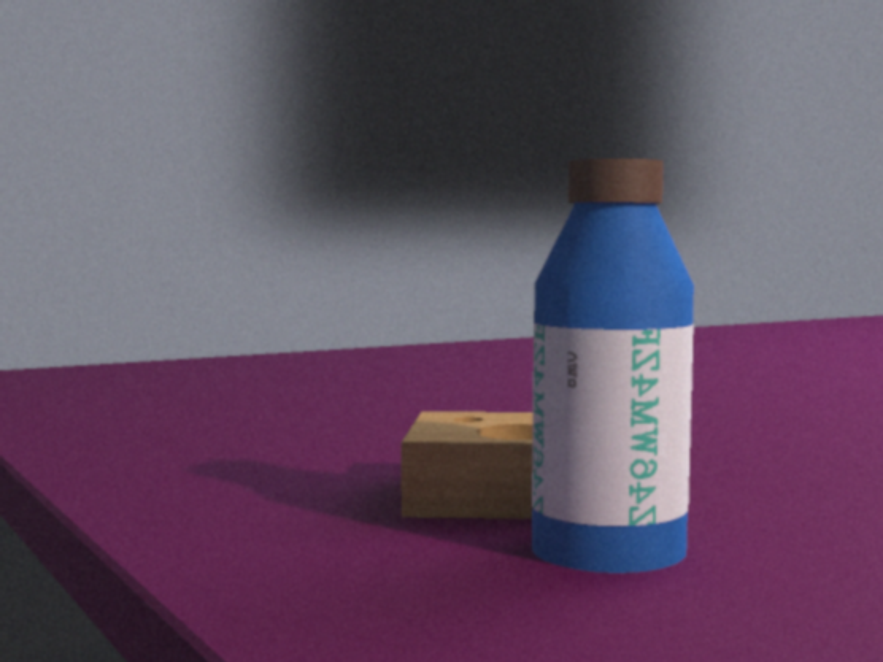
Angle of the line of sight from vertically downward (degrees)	85°
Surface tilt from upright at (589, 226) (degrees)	27°
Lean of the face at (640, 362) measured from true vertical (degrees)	0°
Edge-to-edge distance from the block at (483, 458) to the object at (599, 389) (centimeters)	1.3 centimeters
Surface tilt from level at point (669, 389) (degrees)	90°
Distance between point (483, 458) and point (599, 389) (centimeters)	8.1 centimeters
